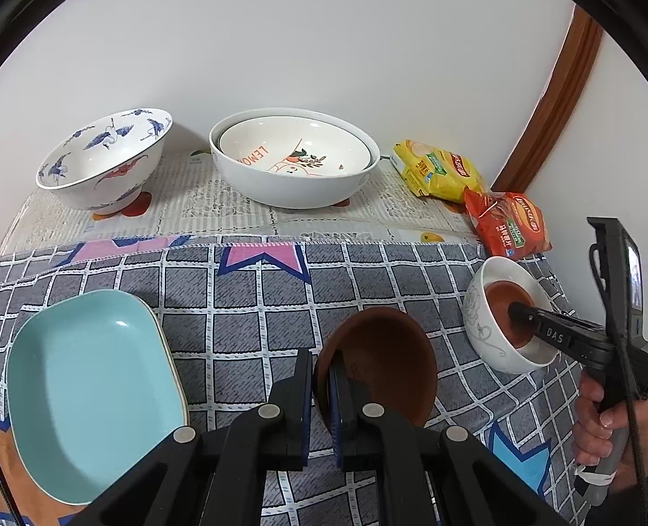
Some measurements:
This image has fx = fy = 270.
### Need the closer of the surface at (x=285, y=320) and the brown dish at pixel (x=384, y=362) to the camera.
The brown dish at pixel (x=384, y=362)

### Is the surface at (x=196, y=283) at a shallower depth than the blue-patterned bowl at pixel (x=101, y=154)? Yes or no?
Yes

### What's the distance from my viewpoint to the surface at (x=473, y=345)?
8.4 inches

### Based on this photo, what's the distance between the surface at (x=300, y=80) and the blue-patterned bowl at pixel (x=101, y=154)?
11.6 inches

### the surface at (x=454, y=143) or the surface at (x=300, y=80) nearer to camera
The surface at (x=300, y=80)

